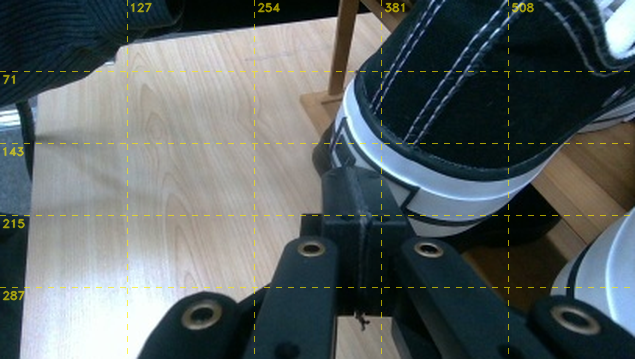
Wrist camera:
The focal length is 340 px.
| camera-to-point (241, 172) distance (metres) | 0.37 |
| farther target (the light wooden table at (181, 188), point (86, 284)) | light wooden table at (181, 188) |
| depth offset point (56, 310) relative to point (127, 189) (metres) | -0.07 |
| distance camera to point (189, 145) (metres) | 0.39 |
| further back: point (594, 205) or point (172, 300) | point (172, 300) |
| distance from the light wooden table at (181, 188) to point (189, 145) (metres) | 0.06 |
